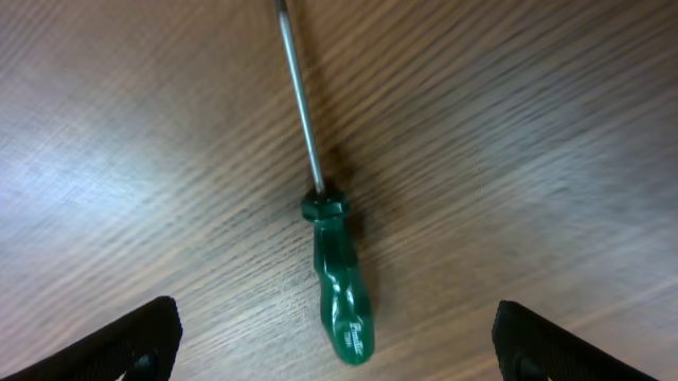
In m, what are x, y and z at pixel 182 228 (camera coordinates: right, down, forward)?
(-0.056, 0.014, 0.125)

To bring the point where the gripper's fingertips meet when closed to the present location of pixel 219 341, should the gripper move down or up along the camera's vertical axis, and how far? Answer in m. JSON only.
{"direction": "down", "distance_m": 0.031}

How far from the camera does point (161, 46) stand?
10.0 cm

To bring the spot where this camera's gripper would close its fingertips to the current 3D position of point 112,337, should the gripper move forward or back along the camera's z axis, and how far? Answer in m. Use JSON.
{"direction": "back", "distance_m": 0.026}

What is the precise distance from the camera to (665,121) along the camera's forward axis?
0.358 feet

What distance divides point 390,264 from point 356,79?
6.9 centimetres

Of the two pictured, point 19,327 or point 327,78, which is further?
point 19,327

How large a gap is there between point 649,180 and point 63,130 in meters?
0.198

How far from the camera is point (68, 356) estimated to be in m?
0.061

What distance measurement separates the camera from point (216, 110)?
4.24 inches

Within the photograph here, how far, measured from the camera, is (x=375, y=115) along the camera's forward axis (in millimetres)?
108

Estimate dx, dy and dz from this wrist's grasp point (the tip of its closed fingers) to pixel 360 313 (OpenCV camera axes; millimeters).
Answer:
(9, 9, 26)

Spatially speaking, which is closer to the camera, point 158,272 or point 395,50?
point 395,50

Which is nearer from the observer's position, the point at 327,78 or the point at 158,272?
the point at 327,78

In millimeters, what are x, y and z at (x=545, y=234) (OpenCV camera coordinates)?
(78, 17, 127)

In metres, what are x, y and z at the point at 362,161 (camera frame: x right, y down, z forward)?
(0.009, -0.009, 0.114)

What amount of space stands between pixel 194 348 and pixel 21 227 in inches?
3.21

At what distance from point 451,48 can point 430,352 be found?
126 millimetres

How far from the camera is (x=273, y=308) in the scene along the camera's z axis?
14.1cm

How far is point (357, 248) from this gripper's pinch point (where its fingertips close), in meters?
0.037

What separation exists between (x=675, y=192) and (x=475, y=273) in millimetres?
74

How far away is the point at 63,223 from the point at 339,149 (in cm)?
10.5

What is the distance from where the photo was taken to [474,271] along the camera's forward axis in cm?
13.3

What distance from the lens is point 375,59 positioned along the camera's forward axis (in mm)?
101

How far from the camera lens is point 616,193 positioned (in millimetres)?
120
